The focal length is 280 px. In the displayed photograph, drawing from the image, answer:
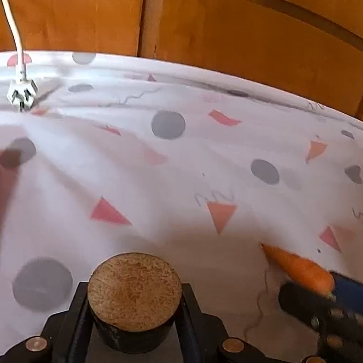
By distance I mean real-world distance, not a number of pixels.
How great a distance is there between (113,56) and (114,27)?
0.052 m

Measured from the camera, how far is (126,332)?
3.33 inches

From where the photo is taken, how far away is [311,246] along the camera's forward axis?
20.3cm

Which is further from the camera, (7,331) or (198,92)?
(198,92)

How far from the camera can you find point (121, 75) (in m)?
0.352

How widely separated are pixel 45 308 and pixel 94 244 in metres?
0.048

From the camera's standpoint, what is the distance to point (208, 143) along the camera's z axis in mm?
268

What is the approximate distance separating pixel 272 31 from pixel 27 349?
44.2 centimetres

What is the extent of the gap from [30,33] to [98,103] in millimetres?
187

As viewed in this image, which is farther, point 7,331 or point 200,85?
point 200,85

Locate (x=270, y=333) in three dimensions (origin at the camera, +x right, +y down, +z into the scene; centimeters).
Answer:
(5.4, 8.2, 13.7)

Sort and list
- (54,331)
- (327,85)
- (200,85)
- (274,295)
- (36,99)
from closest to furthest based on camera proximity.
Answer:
(54,331) → (274,295) → (36,99) → (200,85) → (327,85)

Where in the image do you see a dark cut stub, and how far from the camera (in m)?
(133, 300), 0.093 m

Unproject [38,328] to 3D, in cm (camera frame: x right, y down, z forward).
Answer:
(-6.4, 6.7, 10.5)

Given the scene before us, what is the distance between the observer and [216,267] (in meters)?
0.165

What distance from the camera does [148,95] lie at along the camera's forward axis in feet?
1.056

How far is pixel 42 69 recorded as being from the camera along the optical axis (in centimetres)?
32.5

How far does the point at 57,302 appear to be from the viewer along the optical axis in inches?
4.66
